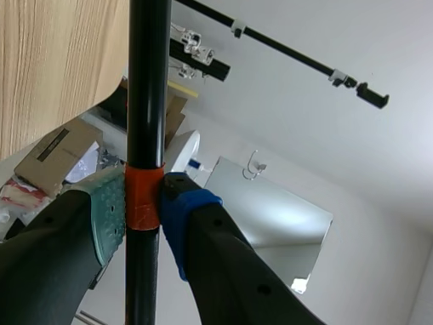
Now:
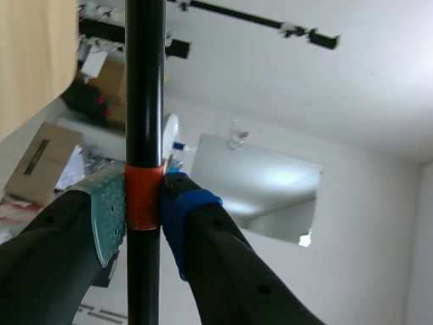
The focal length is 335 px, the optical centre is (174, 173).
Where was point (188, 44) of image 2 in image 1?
[228, 68]
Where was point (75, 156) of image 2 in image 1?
[91, 152]
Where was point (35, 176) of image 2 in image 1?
[47, 163]
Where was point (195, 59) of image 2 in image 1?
[230, 84]
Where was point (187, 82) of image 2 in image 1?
[216, 103]
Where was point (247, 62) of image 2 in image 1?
[281, 97]
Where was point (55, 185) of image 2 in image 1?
[65, 177]
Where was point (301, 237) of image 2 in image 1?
[296, 280]
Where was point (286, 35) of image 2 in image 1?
[334, 83]
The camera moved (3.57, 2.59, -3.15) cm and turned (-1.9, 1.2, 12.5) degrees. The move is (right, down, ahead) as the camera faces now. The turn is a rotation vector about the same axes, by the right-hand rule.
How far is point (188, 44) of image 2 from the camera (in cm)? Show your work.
In image 1: (228, 68)
Lens distortion: small
Without the rotation = (228, 68) rotated by (1.9, -1.2, -12.5) degrees = (196, 47)
Shift in x = 196 - 188 = 8 px, too small to triangulate
Depth ~ 160.9 cm
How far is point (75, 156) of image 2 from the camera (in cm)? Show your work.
In image 1: (91, 152)
Lens distortion: small
Without the rotation = (91, 152) rotated by (1.9, -1.2, -12.5) degrees = (80, 160)
Shift in x = 80 - 75 = 5 px, too small to triangulate
Depth ~ 198.2 cm
